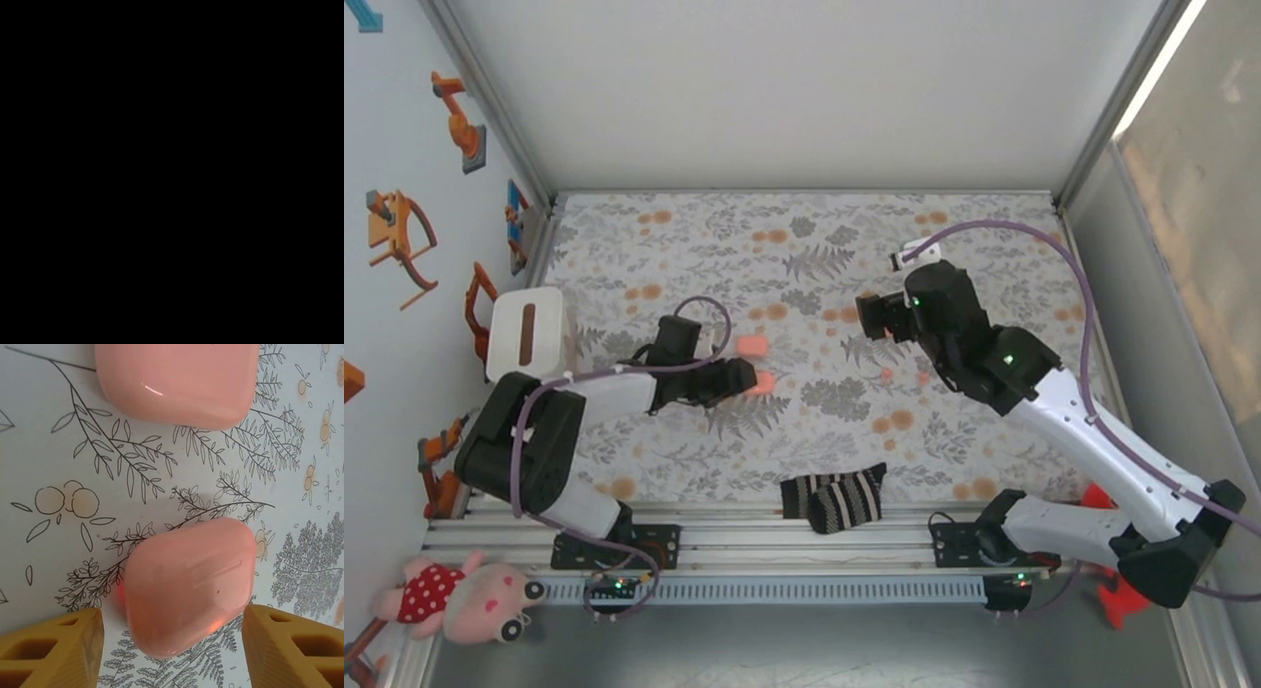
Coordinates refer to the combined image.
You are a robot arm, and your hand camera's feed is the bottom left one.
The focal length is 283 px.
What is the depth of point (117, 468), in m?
0.092
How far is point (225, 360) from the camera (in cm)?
8.8
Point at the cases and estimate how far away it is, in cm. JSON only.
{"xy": [188, 584], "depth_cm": 9.2}
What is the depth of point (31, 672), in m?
0.061
